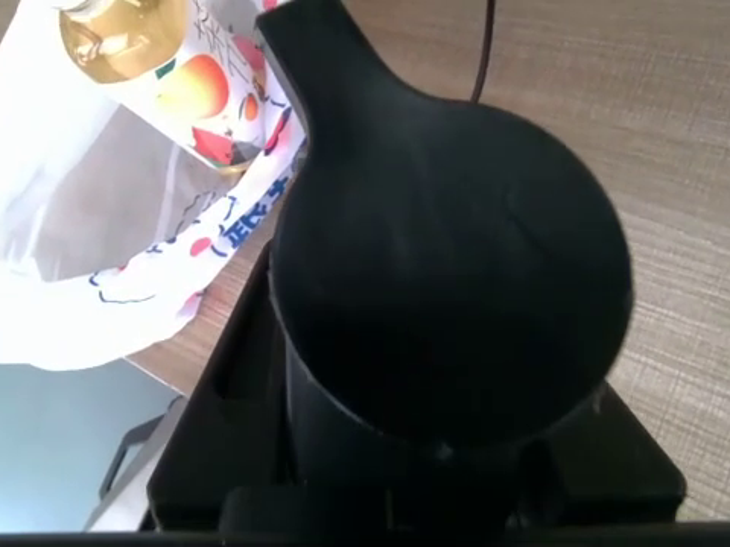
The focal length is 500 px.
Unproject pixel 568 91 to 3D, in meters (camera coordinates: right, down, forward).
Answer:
(0.120, -0.109, 0.304)

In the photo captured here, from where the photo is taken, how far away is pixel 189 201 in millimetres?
361

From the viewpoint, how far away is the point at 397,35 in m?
0.35

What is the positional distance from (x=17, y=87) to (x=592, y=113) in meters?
0.35

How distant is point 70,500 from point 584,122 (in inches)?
54.92

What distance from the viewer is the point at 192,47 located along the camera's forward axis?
0.24 metres

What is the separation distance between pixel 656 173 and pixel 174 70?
0.26m

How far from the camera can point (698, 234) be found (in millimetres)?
262

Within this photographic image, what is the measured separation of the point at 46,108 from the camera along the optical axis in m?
0.31

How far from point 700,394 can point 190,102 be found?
29.6 cm

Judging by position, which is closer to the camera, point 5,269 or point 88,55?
point 88,55

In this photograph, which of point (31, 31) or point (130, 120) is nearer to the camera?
point (31, 31)

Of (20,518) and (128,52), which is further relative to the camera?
(20,518)

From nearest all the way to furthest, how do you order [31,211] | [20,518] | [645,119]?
[645,119]
[31,211]
[20,518]

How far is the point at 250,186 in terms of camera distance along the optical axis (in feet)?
0.92

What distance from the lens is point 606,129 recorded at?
290 mm

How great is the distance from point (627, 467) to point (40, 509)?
1.53 meters

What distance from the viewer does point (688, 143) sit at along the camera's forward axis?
276mm

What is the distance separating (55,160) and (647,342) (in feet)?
1.26

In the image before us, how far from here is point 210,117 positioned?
285 mm

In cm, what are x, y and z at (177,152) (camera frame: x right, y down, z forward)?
(-14.6, -9.4, 37.5)

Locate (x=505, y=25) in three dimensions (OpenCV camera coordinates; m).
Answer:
(0.091, -0.161, 0.327)

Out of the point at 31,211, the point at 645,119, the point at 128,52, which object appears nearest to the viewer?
the point at 128,52
